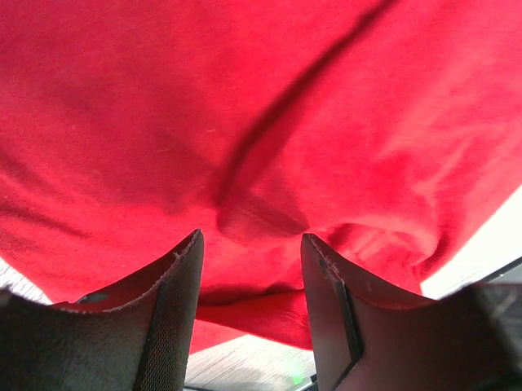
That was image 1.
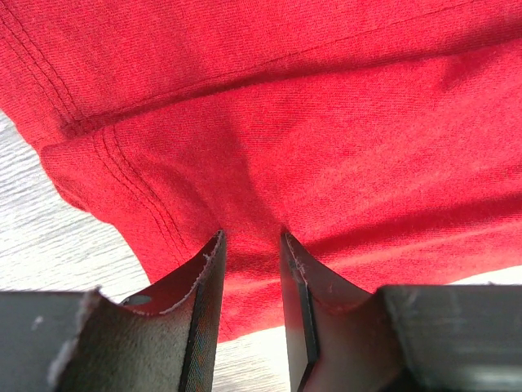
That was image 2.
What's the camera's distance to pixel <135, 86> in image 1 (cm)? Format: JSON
{"answer_cm": 11.5}
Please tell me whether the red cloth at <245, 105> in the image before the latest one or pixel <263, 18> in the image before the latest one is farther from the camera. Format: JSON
{"answer": "red cloth at <245, 105> in the image before the latest one"}
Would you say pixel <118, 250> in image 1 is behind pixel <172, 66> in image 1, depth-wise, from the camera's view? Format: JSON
{"answer": true}
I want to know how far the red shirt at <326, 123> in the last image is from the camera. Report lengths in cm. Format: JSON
{"answer_cm": 12.0}
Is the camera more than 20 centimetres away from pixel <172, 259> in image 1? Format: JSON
{"answer": false}
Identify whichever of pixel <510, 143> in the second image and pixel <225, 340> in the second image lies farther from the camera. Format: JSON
{"answer": "pixel <225, 340> in the second image"}
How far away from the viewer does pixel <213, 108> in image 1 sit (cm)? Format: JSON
{"answer_cm": 12.8}
